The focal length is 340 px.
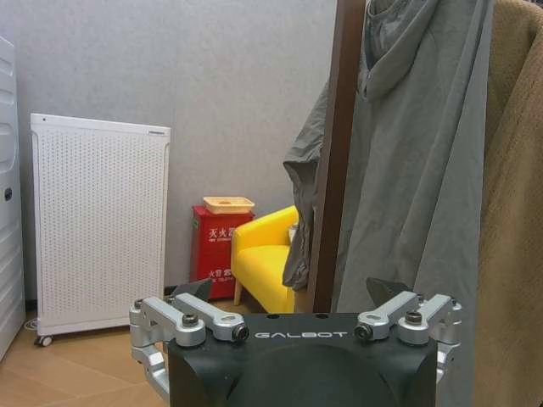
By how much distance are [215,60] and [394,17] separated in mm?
1634

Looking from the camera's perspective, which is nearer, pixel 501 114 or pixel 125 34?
pixel 501 114

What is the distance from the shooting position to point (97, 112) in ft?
5.913

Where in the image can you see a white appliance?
[97,220]

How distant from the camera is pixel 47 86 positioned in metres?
1.684

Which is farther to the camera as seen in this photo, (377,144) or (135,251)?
(135,251)

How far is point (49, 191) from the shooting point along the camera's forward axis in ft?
4.808

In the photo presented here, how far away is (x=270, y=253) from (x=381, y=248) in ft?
4.492

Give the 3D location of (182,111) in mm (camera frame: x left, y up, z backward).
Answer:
(538, 581, -2000)

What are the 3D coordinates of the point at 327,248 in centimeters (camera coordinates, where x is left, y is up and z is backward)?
(-12.2, -8.9, -74.3)

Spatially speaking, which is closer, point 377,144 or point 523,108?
point 523,108

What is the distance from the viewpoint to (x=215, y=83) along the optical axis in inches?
80.65

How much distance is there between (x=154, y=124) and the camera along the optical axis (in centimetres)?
193.4

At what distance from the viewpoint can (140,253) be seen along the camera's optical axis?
170.4 centimetres

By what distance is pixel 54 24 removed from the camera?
5.394ft

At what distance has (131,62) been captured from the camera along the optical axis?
1.825 meters

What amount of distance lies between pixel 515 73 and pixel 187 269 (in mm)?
2039

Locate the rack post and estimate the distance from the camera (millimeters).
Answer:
(335, 153), 709 millimeters

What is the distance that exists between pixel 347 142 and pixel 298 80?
1.734 metres

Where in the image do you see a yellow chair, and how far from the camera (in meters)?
(264,267), 1.774 meters

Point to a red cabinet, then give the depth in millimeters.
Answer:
[216,249], 2080 millimeters
